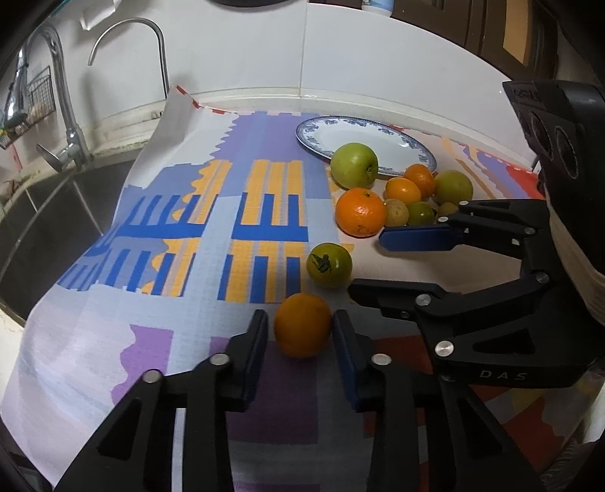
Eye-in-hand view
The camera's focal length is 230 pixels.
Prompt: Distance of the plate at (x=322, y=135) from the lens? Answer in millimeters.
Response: 321

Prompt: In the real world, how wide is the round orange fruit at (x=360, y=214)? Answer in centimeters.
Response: 4.1

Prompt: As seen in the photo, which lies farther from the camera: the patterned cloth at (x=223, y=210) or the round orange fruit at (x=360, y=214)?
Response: patterned cloth

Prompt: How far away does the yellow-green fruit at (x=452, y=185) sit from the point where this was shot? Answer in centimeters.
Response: 20.4

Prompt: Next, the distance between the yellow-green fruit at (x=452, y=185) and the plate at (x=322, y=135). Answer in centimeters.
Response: 20.6

